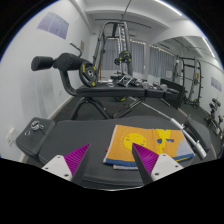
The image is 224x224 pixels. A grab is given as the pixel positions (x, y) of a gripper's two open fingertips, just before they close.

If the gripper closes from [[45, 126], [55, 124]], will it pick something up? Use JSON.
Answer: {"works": false, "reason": "misses"}

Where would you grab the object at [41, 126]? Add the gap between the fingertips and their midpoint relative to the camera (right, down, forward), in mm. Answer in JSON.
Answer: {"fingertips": [[38, 130], [44, 125]], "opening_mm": 48, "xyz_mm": [-349, 81, 316]}

